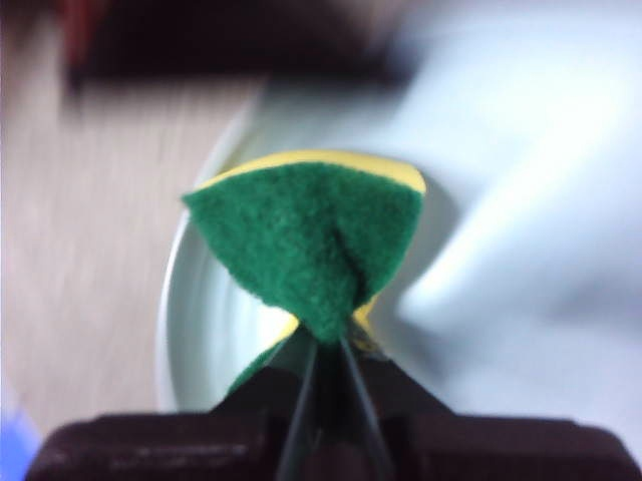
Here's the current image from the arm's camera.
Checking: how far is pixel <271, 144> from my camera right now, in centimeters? 22.6 cm.
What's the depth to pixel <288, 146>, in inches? 8.9 in.
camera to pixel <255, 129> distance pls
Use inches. 8.9 in.
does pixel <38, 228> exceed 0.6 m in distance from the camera No.
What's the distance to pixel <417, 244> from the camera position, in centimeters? 20.3 cm.
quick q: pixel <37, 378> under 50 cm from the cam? Yes.
